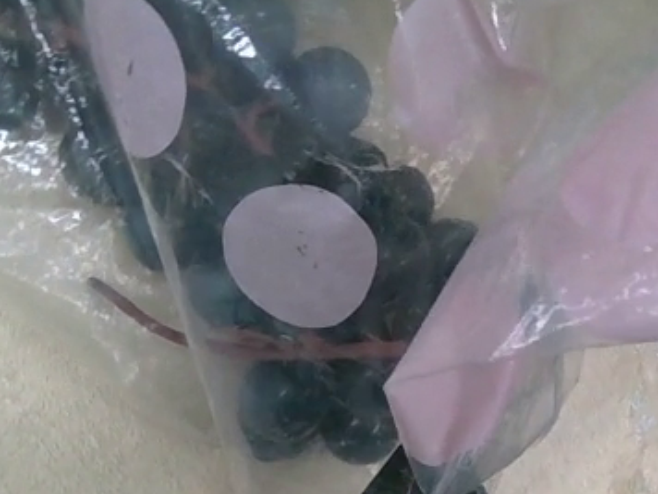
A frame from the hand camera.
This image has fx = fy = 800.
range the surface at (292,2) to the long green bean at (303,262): long green bean not found
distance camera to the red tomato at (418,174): no red tomato in view
the zip-top bag at (644,197) depth: 12.3 centimeters
